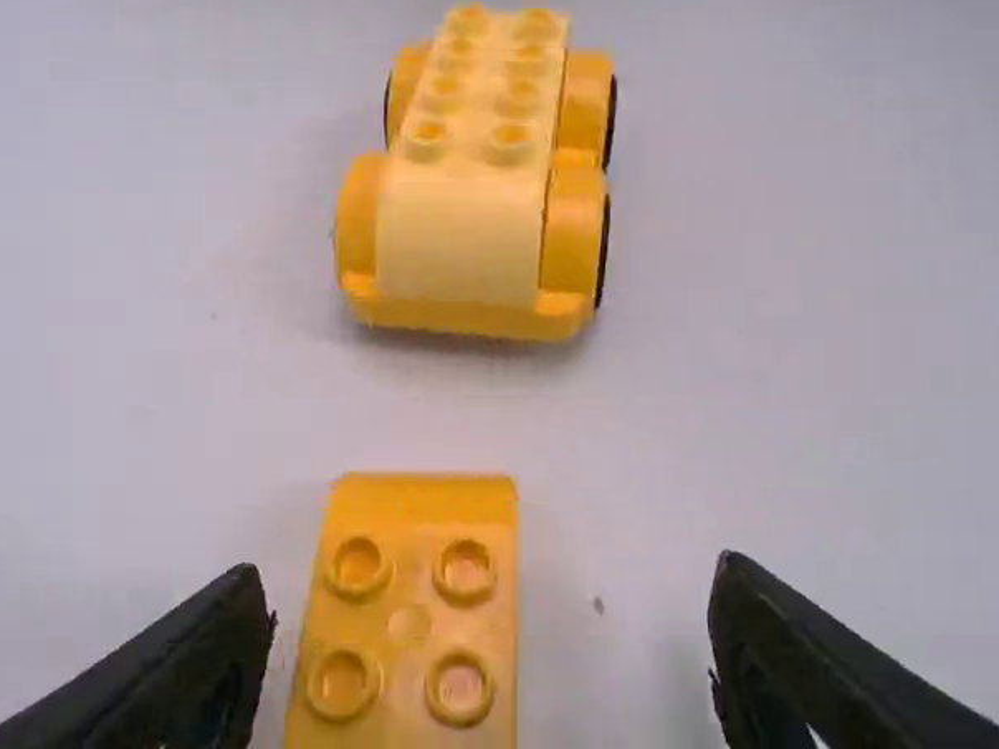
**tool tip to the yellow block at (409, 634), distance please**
13 mm

